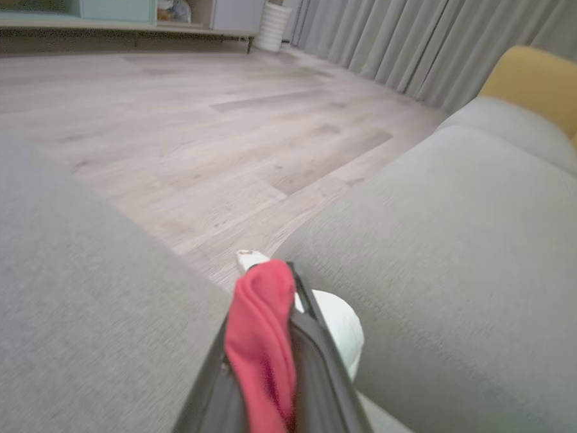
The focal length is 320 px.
What's the distance to the spot at pixel column 499, row 368 from the camera position in meters?
0.331 metres

For this image, is the spot at pixel column 389, row 293 less than 0.29 metres away from the camera? Return a boolean.
false

Give the depth of the spot at pixel column 416, row 322 relative to the camera. In meters, please.
0.359 metres

Next: the spot at pixel column 524, row 268 or the spot at pixel column 309, row 22, which is closer to the camera?
the spot at pixel column 524, row 268

I wonder if the spot at pixel column 232, row 76 is further away from the camera than the spot at pixel column 61, row 391. Return a boolean.
true

What distance is there between the spot at pixel column 309, row 22 and the spot at pixel column 416, row 322 in meters?
3.762 metres

In three-dimensional space, how far apart are the spot at pixel column 499, row 368 and the spot at pixel column 232, row 76 in meters?
2.173 metres

